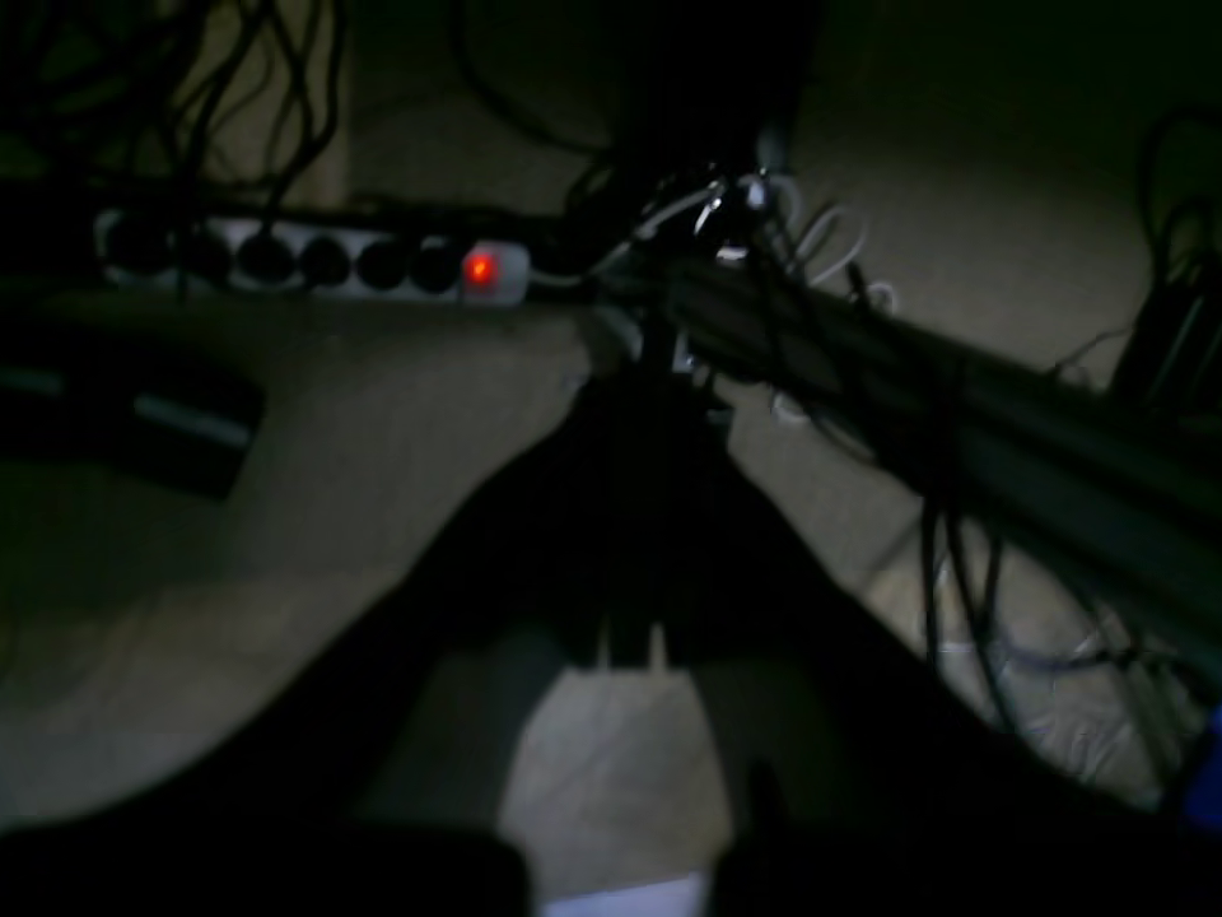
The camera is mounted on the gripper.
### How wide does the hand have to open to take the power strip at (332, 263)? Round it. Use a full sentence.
The breadth of the power strip at (332, 263) is about 5 centimeters.

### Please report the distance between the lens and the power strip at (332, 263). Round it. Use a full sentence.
Along the camera's viewing axis, the power strip at (332, 263) is 52 centimeters out.

